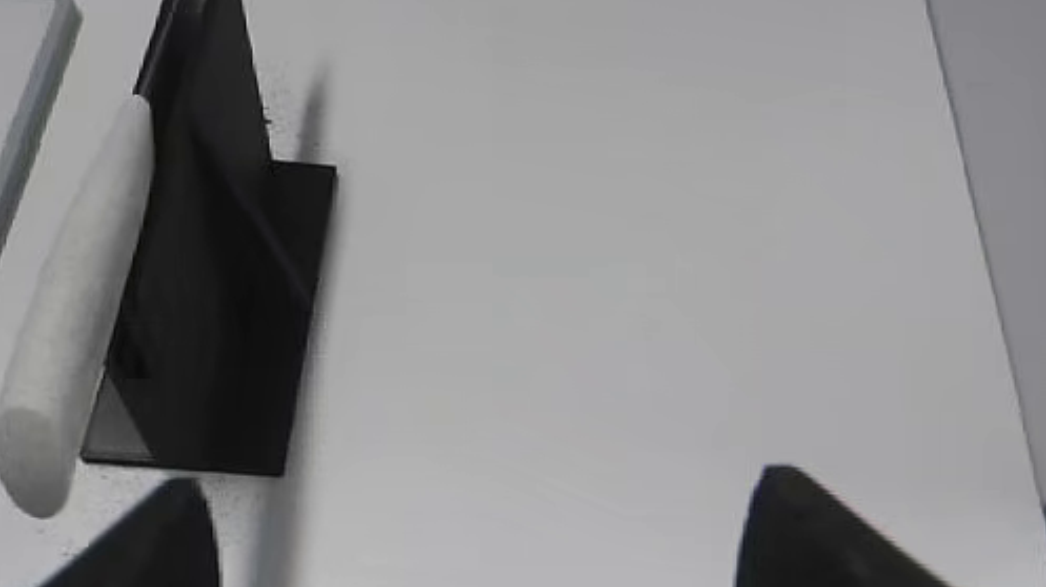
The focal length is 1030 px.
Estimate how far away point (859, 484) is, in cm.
41.8
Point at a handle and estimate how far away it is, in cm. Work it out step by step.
Pixel: (51, 383)
Opposite edges: (36, 292), (116, 314)
Apparent size = sqrt((116 - 36)^2 + (314 - 292)^2) = 83 px
Real size: about 2.1 cm
Distance = focal length * real size / apparent size = 1030 * 2.1 / 83 = 26.1 cm
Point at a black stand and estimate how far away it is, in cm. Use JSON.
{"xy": [205, 367], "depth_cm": 38.4}
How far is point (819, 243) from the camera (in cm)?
47.8
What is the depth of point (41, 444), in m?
0.254
